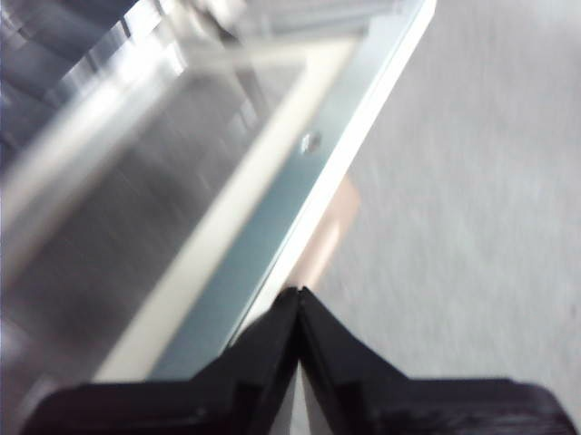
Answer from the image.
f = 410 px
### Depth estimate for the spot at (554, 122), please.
The range from the camera to the spot at (554, 122) is 32.9 cm.

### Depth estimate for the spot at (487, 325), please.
The range from the camera to the spot at (487, 325) is 26.2 cm.

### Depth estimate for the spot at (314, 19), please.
The range from the camera to the spot at (314, 19) is 19.2 cm.

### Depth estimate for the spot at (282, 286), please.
The range from the camera to the spot at (282, 286) is 11.9 cm.

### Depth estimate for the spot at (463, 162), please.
The range from the camera to the spot at (463, 162) is 30.5 cm.

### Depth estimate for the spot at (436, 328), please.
The range from the camera to the spot at (436, 328) is 25.8 cm.

